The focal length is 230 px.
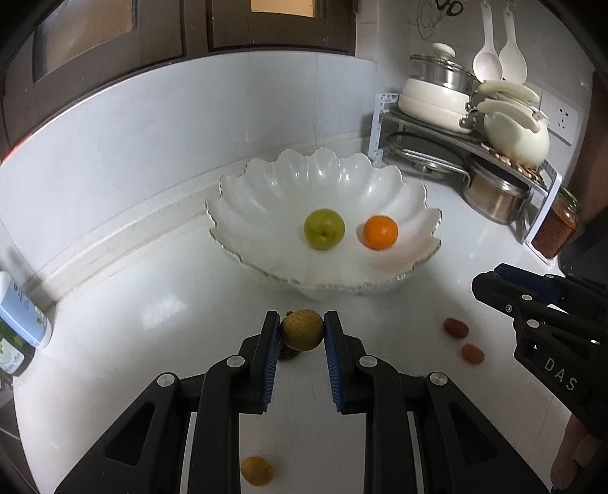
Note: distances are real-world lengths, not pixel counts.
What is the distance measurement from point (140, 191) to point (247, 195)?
0.169m

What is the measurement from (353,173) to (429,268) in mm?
194

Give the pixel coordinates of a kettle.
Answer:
(516,140)

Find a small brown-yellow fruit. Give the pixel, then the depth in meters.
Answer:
[302,330], 0.108 meters

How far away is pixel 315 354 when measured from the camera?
20.4 centimetres

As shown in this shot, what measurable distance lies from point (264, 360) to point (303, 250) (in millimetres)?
214

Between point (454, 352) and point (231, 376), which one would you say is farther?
point (454, 352)

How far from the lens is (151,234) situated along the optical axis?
313mm

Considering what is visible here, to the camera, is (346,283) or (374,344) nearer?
(374,344)

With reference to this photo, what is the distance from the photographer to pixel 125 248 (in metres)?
0.291

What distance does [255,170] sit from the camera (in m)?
0.332

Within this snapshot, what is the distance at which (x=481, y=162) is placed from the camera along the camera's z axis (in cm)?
33.0

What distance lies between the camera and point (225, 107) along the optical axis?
0.941ft

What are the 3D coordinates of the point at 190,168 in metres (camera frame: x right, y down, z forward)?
(-0.171, -0.137, 0.315)

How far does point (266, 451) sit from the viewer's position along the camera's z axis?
14.0cm

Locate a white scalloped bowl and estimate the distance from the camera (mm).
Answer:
[266,197], 339 mm

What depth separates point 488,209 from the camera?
0.349 metres

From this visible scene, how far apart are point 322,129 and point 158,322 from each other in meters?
0.445

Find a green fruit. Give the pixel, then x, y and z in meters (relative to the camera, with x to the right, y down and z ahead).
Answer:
(324,229), at (0.026, -0.031, 0.259)

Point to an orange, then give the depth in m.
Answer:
(380, 231), 0.267 m

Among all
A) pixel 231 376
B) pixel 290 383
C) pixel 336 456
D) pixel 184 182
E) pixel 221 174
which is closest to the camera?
pixel 231 376

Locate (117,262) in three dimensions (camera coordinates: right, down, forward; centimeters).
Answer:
(-29.2, 0.8, 28.6)
